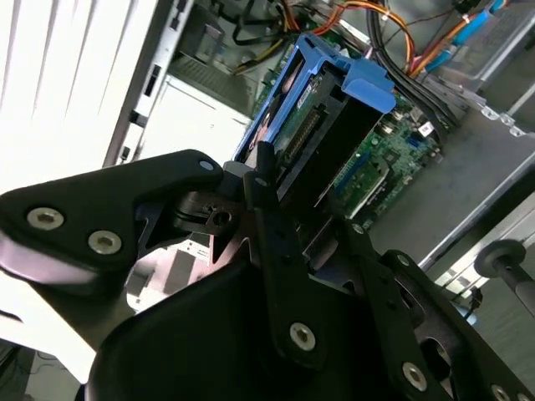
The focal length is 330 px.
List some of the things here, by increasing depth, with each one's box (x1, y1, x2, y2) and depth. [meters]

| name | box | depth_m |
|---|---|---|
| green circuit board | [274, 75, 322, 164] | 0.133 |
| blue cable connector | [425, 0, 506, 72] | 0.311 |
| black cable bundle | [366, 10, 459, 143] | 0.360 |
| black cable bundle | [232, 0, 295, 46] | 0.378 |
| green circuit board | [253, 45, 441, 229] | 0.458 |

